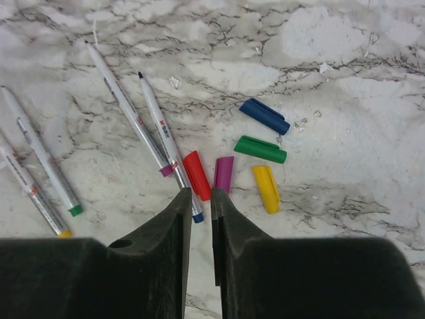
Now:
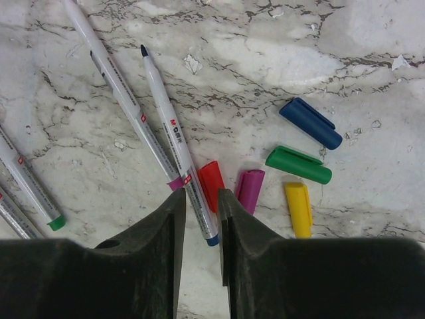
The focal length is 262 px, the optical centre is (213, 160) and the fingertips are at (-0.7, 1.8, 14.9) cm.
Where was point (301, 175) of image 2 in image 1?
[263, 157]
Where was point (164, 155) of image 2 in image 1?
[156, 148]
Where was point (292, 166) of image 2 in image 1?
[254, 149]
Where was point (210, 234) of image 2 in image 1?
[196, 212]
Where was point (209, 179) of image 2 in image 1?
[192, 166]
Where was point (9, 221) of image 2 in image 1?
[40, 209]
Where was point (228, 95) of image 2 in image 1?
[201, 101]
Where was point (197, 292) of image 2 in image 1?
[190, 272]
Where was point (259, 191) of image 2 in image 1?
[231, 174]
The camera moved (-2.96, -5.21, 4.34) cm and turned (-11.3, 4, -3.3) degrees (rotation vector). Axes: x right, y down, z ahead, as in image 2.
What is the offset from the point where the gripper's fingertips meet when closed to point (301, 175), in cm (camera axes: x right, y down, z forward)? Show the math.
In image 1: (263, 157)
Lens distortion: small
Corrected for the turn = (263, 157) rotated by (11.3, -4, 3.3) degrees = (247, 107)
Disparity in y = 107 − 175 = -68 px
Pixels from centre = 107 − 160 = -53 px
Depth = (focal length × move down − pixels from centre × move ahead) ÷ disparity = (262 × (-5.21) − (-53) × 4.34) ÷ (-68) = (-1365.02 − (-230.02)) ÷ (-68) = -1135 ÷ (-68) = 16.7 cm
Right of the camera = (x − centre x) × depth ÷ focal length = (301 − 213) × 16.7 ÷ 262 = 5.6 cm
Down from the camera = (y − centre y) × depth ÷ focal length = (175 − 160) × 16.7 ÷ 262 = 1.0 cm
Offset = (right, down, depth) − fingertips = (5.6, 1.0, 16.7) − (-0.7, 1.8, 14.9) = (6.3, -0.8, 1.8) cm
If I closed now, would that point be between the fingertips? no
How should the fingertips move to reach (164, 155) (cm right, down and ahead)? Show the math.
In image 1: (156, 148)
Lens distortion: small
Corrected for the turn = (156, 148) rotated by (11.3, -4, 3.3) degrees = (137, 90)
Disparity in y = 90 − 155 = -65 px
Pixels from centre = 90 − 160 = -70 px
Depth = (focal length × move down − pixels from centre × move ahead) ÷ disparity = (262 × (-5.21) − (-70) × 4.34) ÷ (-65) = (-1365.02 − (-303.8)) ÷ (-65) = -1061.22 ÷ (-65) = 16.3 cm
Right of the camera = (x − centre x) × depth ÷ focal length = (164 − 213) × 16.3 ÷ 262 = -3.0 cm
Down from the camera = (y − centre y) × depth ÷ focal length = (155 − 160) × 16.3 ÷ 262 = -0.3 cm
Offset = (right, down, depth) − fingertips = (-3.0, -0.3, 16.3) − (-0.7, 1.8, 14.9) = (-2.3, -2.1, 1.4) cm
If I closed now, would that point be between the fingertips? no
